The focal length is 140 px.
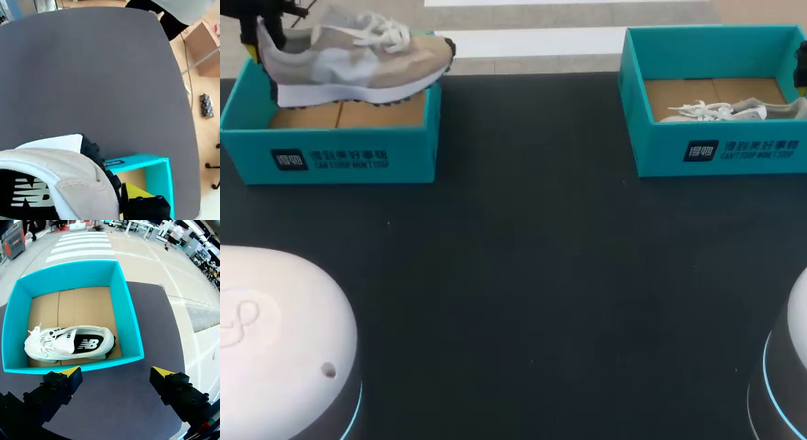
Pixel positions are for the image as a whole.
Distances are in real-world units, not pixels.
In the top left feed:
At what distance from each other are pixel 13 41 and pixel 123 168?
599 millimetres

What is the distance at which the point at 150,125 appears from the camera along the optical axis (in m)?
0.430

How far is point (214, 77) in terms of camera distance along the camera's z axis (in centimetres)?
160.3

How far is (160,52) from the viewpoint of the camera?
514 millimetres

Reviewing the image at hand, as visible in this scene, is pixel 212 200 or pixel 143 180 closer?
pixel 143 180

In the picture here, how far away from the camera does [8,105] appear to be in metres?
0.369

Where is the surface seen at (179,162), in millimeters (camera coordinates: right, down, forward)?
(238, 174, 418)

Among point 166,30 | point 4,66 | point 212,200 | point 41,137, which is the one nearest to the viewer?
point 41,137

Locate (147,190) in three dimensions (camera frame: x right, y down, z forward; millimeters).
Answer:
(115, 241, 367)

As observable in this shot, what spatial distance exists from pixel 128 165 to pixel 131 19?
587 millimetres

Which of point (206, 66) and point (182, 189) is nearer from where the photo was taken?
point (182, 189)

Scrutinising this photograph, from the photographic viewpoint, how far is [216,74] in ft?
4.894

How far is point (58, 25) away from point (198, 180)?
0.813m

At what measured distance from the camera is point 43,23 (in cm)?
46.6

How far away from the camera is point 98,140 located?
1.286 ft

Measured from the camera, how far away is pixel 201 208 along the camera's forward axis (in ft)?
3.689

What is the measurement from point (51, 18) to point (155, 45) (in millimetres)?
450
